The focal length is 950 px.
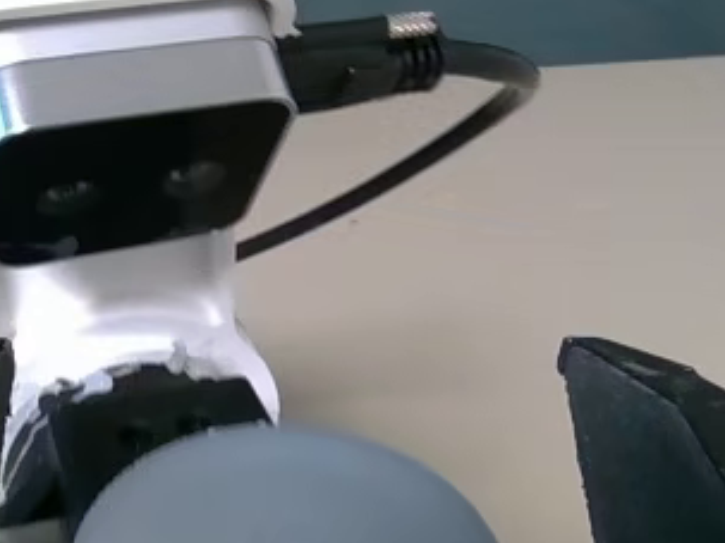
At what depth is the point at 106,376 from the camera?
0.17m

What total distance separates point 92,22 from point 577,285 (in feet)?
1.28

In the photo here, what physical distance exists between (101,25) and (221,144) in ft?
0.08

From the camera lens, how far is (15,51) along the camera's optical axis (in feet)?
0.39

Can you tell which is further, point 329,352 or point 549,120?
point 549,120

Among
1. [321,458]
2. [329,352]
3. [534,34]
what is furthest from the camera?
[534,34]

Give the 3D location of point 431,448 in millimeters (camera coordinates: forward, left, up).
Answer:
(381, -26, -71)

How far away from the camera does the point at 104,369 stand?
0.17 meters

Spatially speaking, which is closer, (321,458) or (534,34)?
(321,458)

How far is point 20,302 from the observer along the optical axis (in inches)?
6.49

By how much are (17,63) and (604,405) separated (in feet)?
0.28

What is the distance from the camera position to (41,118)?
116 mm

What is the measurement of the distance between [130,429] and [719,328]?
0.36m

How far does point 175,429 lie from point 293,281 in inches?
13.30

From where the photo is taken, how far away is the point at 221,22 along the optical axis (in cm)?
13.2

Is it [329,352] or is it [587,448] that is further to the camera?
[329,352]

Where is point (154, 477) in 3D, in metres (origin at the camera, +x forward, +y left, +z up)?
(0.112, 0.026, -0.025)

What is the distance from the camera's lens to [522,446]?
38.3 centimetres

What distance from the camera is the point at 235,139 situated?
0.14 meters

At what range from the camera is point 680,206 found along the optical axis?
0.56 metres

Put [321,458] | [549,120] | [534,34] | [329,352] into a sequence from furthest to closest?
[534,34] > [549,120] > [329,352] > [321,458]

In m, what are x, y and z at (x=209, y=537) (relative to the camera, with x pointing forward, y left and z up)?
(0.105, 0.018, -0.030)

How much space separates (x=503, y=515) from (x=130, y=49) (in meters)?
0.27
